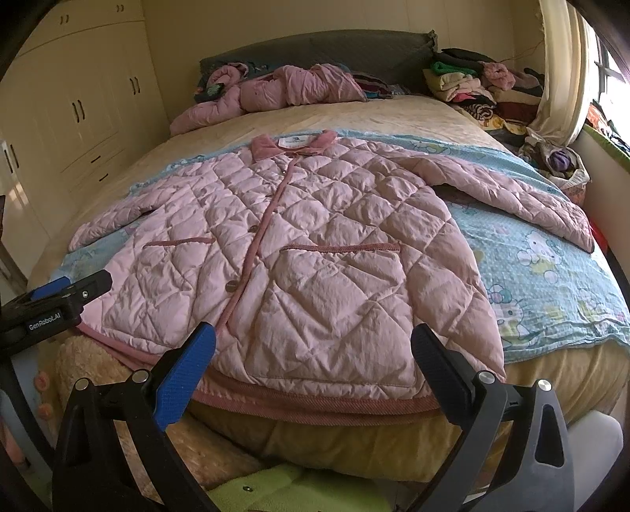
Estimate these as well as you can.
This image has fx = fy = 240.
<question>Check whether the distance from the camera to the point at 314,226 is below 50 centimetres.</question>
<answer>Yes</answer>
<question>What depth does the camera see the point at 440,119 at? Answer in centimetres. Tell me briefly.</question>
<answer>Close to 83.7 centimetres.</answer>
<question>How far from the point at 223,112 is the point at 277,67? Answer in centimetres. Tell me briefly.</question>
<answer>My estimate is 68.9 centimetres.</answer>
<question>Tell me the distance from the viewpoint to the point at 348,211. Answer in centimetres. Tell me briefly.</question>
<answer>The depth is 33.7 centimetres.</answer>
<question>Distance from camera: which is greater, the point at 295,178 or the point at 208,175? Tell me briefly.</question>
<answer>The point at 208,175 is the farther one.</answer>
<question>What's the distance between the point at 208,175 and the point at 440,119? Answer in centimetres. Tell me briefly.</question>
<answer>About 97.4 centimetres apart.</answer>
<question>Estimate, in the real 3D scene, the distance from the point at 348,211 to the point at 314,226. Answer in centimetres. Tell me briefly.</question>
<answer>My estimate is 5.5 centimetres.</answer>
